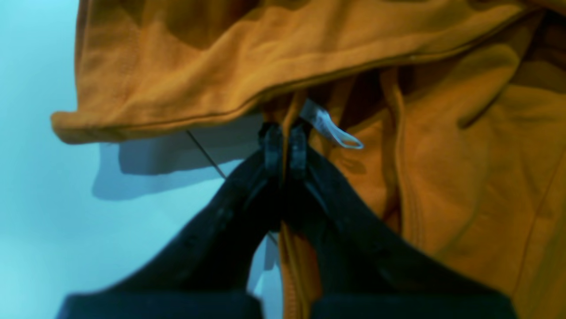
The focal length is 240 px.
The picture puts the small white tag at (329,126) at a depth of 116 millimetres.
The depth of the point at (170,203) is 129 millimetres.
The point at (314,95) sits 120 millimetres from the camera.
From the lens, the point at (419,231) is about 109 millimetres away.
